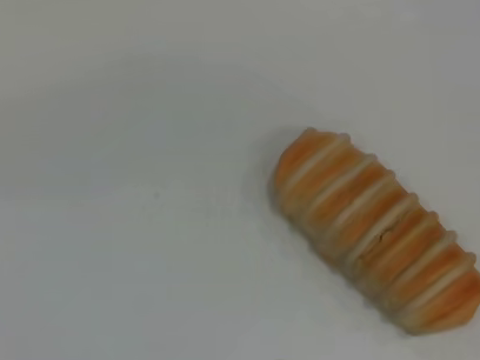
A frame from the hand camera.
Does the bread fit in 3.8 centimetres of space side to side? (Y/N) N.
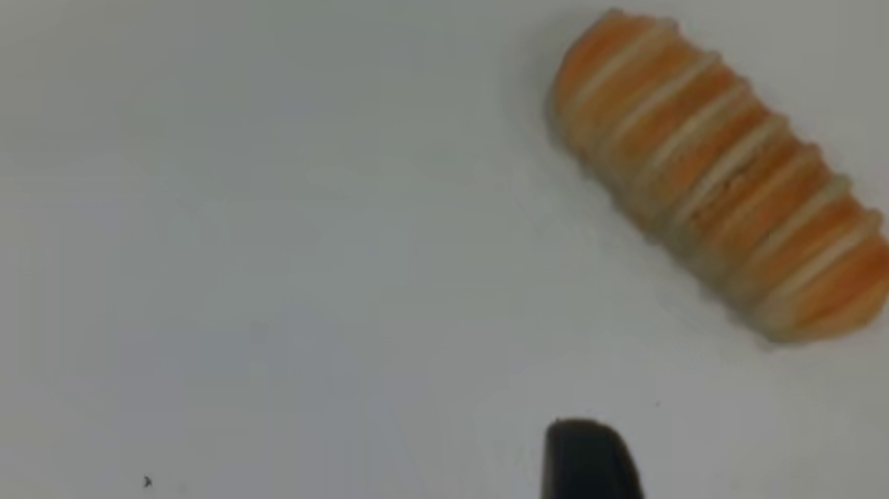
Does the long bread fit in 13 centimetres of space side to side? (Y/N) Y.
